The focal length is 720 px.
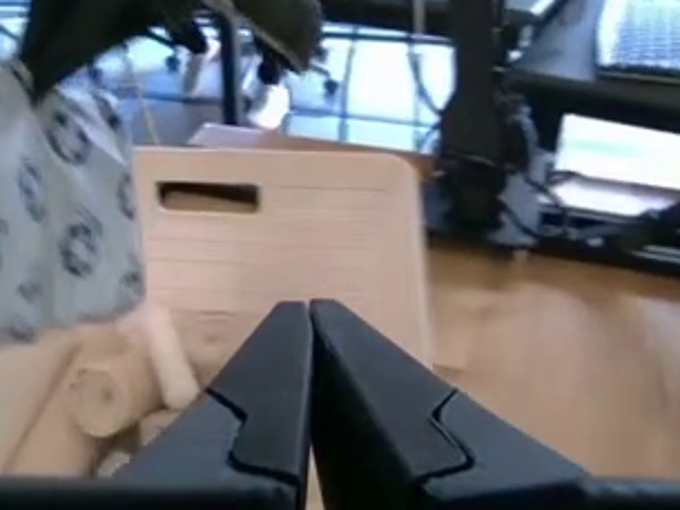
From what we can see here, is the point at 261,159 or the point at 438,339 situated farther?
the point at 438,339

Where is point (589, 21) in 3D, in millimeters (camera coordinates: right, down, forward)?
(391, -373, 1182)

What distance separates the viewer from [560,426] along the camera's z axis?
0.62 meters

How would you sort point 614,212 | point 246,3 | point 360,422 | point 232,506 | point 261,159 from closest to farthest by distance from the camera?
point 232,506 → point 360,422 → point 246,3 → point 261,159 → point 614,212

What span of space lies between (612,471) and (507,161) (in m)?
0.32

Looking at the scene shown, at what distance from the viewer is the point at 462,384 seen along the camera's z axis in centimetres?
65.0

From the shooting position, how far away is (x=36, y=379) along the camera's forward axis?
1.889 feet

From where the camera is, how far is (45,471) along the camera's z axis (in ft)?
1.68

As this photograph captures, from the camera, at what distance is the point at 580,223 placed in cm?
81.7

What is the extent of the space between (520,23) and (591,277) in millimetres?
489

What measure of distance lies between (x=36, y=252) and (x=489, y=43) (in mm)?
488

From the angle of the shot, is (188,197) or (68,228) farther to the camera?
(188,197)

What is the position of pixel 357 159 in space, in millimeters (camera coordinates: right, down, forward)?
(11, -68, 512)

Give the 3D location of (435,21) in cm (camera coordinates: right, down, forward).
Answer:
(14.0, -35.1, 108.6)

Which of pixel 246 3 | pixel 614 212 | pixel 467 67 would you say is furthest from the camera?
pixel 614 212

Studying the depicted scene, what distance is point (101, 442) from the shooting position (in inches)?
21.07

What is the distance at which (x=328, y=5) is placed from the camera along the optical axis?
1142 millimetres

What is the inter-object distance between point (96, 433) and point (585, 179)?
67.1 cm

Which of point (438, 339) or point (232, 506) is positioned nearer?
point (232, 506)

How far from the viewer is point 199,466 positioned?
0.199 feet

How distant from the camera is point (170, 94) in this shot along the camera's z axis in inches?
130.42

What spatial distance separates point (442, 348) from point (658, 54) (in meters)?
0.61

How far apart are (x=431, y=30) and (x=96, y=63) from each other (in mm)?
866
